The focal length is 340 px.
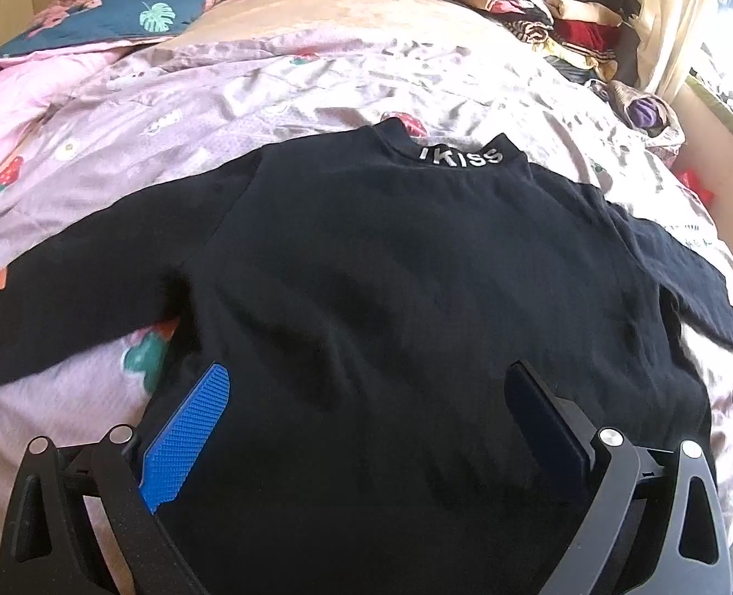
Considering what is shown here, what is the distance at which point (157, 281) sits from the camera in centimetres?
18.2

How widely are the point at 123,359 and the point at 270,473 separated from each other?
119 mm

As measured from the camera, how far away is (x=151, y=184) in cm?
24.9

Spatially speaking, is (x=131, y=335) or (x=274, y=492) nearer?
(x=274, y=492)

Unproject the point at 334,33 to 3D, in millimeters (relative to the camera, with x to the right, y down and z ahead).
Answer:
(-53, -433, 433)

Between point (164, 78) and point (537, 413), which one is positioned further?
point (164, 78)

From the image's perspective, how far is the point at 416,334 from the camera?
19.8cm

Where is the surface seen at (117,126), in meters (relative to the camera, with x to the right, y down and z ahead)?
(-0.315, -0.208, 0.300)

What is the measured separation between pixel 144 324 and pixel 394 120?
275 mm

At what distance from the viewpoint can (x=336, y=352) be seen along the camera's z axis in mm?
185

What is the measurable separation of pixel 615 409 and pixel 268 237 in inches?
10.19

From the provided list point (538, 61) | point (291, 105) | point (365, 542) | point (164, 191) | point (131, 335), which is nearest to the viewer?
point (365, 542)

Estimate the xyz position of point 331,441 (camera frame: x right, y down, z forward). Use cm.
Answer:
(-1.7, 7.1, 15.7)

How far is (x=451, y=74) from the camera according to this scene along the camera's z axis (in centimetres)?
46.1

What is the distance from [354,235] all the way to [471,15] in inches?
52.22

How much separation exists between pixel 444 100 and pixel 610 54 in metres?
1.633

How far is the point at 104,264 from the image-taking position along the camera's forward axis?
7.64 inches

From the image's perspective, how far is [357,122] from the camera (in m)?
0.323

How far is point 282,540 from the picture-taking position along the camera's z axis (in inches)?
5.05

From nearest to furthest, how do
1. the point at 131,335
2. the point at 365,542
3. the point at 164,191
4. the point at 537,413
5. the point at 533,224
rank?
the point at 537,413 < the point at 365,542 < the point at 131,335 < the point at 164,191 < the point at 533,224

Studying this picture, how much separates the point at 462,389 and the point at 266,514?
0.122m

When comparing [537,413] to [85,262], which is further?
[85,262]

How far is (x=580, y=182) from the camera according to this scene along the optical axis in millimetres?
311
